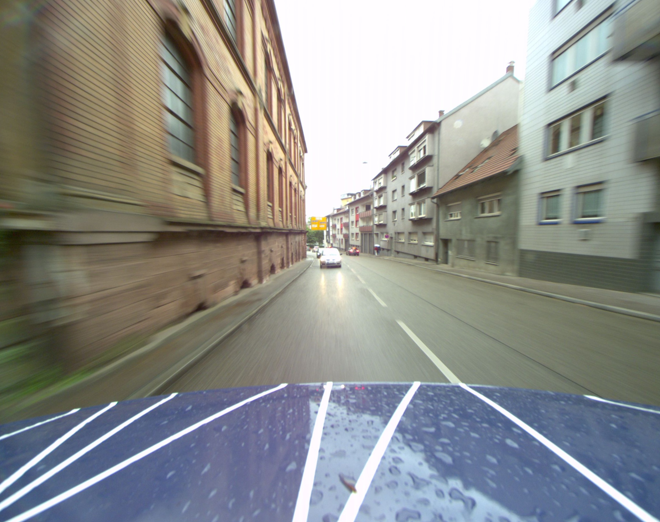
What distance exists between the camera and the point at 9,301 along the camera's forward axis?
9.06 ft

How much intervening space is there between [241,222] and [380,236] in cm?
3448

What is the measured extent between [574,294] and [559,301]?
1.19m

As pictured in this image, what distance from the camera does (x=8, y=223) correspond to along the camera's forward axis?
2.70 metres

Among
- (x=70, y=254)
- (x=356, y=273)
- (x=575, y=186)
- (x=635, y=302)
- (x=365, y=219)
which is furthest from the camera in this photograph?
(x=365, y=219)

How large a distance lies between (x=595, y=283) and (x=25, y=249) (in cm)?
1350

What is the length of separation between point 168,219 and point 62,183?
1978 mm

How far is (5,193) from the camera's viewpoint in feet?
8.93

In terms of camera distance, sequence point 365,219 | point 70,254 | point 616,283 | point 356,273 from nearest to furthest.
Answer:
point 70,254 < point 616,283 < point 356,273 < point 365,219

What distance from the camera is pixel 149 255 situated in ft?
14.5

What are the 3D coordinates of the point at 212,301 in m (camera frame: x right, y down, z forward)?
(-3.04, 1.02, 6.71)

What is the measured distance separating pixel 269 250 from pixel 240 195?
452 cm

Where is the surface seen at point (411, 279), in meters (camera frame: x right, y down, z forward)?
(4.15, 0.95, 13.26)

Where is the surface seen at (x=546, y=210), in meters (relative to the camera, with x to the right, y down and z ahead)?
(9.14, -2.11, 10.83)

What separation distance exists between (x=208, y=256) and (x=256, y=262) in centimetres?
422

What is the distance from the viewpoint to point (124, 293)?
360 cm

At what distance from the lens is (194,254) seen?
19.1ft

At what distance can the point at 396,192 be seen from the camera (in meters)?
34.3

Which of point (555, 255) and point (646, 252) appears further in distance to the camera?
point (555, 255)

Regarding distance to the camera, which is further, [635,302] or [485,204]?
[485,204]

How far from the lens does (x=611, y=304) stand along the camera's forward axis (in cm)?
720

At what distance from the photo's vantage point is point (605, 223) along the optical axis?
833 centimetres
